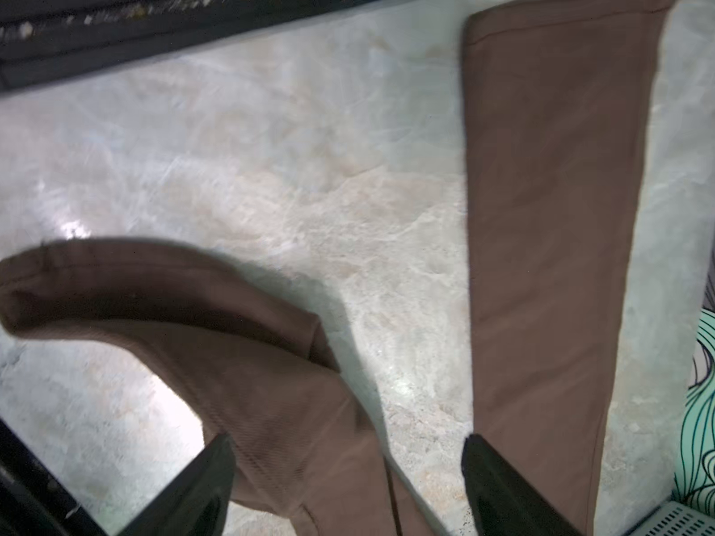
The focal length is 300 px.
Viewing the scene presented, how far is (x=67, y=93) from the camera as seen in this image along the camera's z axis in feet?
0.48

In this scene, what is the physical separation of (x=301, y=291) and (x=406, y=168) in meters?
0.11

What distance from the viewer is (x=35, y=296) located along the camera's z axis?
15.2 cm

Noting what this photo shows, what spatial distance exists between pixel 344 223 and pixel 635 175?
0.32 m

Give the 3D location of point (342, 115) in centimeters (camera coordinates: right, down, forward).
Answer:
(-1.1, -9.2, 19.8)

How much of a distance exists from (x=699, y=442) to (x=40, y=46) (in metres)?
0.94

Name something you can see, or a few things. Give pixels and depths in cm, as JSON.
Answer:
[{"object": "trousers", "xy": [552, 232], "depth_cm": 29.6}, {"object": "bench", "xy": [250, 162], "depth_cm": 18.4}]

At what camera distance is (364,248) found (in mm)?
226

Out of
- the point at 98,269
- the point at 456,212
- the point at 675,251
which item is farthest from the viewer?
the point at 675,251

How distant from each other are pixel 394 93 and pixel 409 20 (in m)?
0.04

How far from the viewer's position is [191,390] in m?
0.14

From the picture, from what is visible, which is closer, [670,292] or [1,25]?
[1,25]

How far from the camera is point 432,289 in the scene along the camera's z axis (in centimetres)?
25.8

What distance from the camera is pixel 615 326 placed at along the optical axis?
0.37 m

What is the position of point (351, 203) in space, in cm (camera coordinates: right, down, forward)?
(-0.5, -4.2, 21.4)

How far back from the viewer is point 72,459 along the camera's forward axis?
18.2cm

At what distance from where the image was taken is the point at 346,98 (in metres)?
0.20

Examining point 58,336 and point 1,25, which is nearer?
point 58,336
